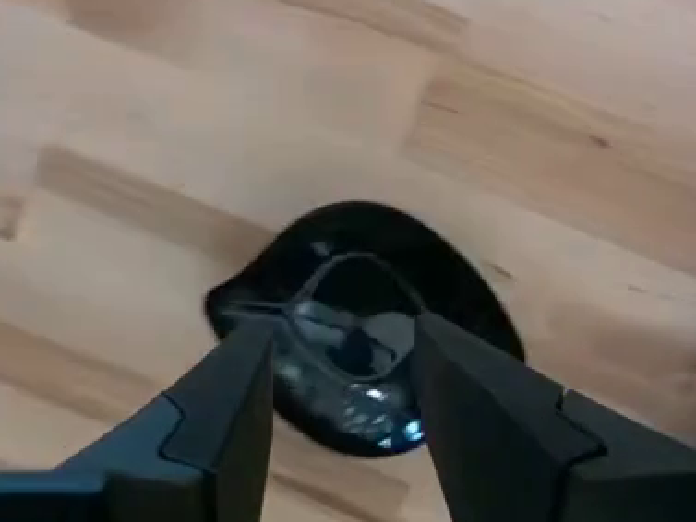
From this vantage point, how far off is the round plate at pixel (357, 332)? The round plate at pixel (357, 332) has a depth from the camera of 21.8 centimeters.
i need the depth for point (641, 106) The depth of point (641, 106) is 22.5 centimeters.
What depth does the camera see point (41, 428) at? From the viewpoint of this photo, point (41, 428) is 23.7 centimeters away.
